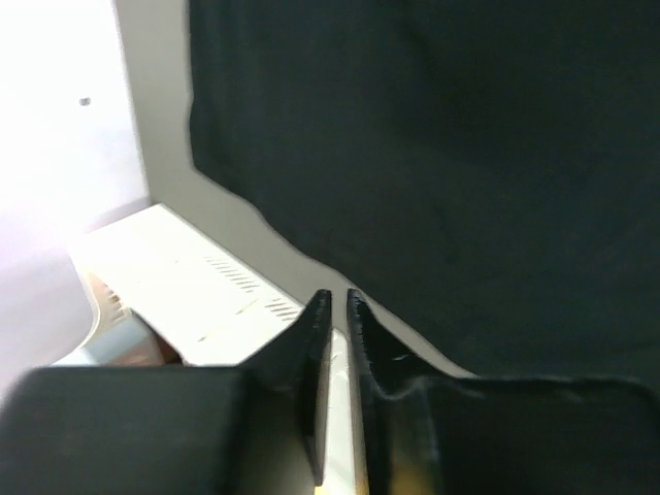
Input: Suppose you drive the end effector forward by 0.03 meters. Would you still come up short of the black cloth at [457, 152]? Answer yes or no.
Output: yes
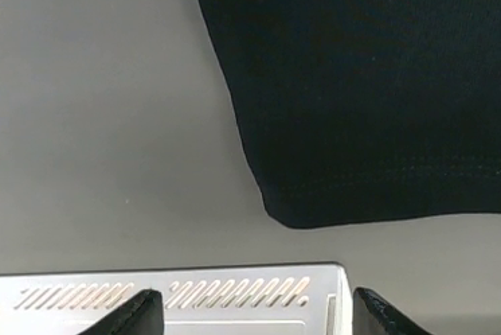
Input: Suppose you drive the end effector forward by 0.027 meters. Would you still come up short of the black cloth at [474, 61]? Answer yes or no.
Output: yes
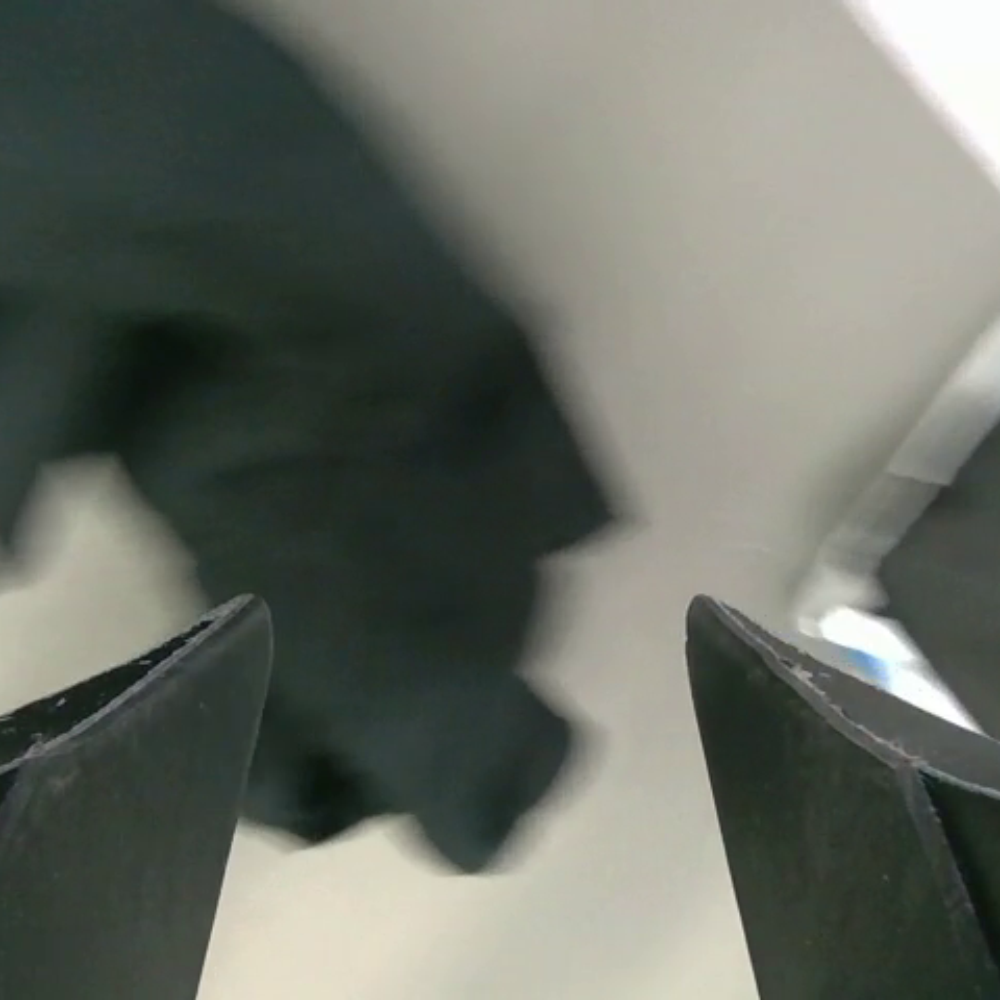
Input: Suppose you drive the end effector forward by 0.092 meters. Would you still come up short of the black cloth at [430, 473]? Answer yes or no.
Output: yes
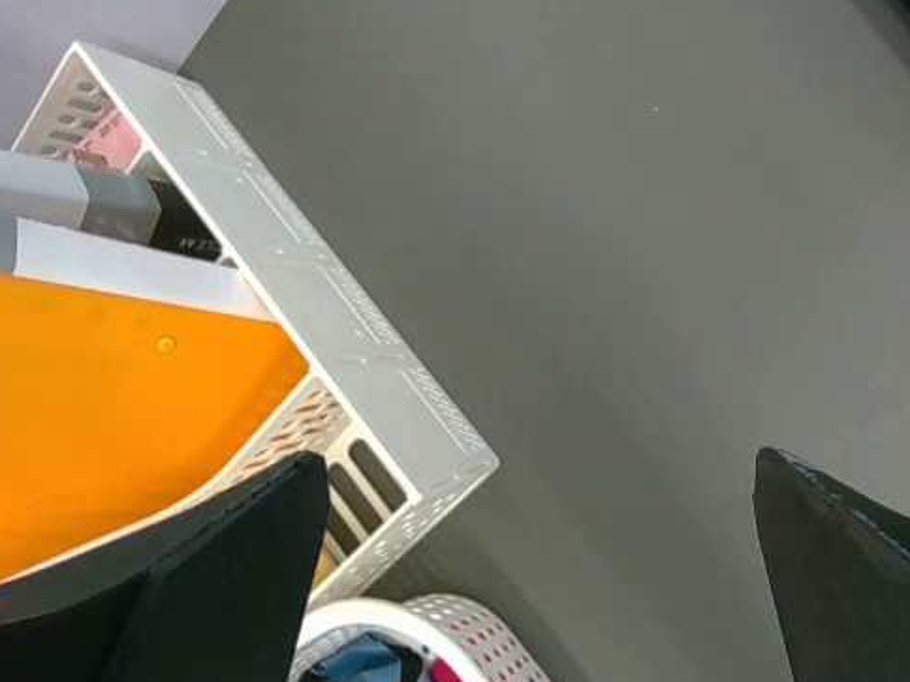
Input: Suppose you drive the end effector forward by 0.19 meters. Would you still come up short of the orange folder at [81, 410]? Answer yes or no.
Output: no
